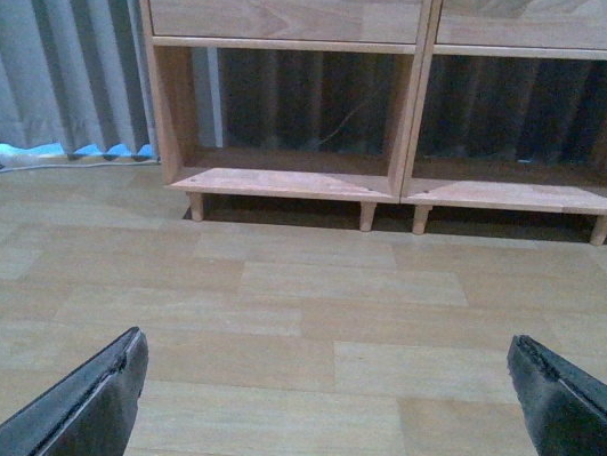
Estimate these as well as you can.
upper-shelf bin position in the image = No upper-shelf bin in view.
pixel of the shelf = (401, 121)
